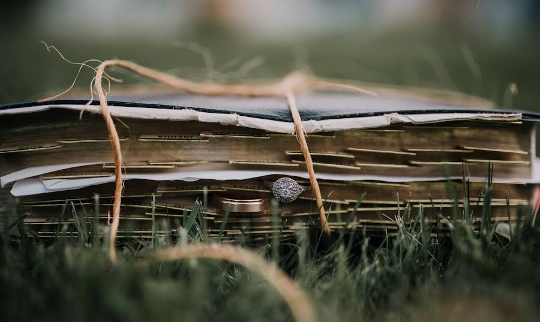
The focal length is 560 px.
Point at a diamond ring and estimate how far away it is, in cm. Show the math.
Position in the image: (287, 189)
Opposite edges: (272, 189), (307, 189)
Apparent size = 307 - 272 = 35 px
True size ≈ 1.5 cm
Depth = focal length · true size / apparent size = 560 · 1.5 / 35 = 24.0 cm
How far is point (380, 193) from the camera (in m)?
0.25
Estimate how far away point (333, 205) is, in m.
0.26
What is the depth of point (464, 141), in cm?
25.3
